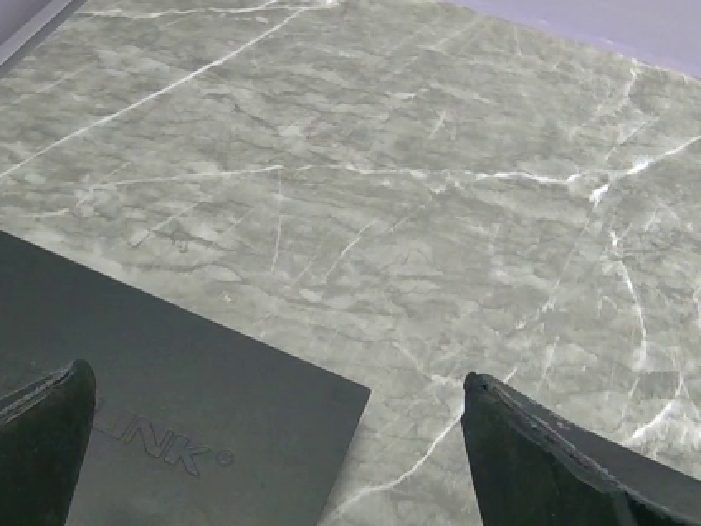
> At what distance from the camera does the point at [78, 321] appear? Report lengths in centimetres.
It's about 22.6 centimetres away.
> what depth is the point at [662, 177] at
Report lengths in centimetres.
About 38.3 centimetres from the camera.
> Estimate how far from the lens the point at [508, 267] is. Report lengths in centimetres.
The depth is 31.7 centimetres.
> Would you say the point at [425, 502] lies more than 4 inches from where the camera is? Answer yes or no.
yes
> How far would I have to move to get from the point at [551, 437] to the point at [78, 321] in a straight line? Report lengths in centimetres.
roughly 17.8 centimetres
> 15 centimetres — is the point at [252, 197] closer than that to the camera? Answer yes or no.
no
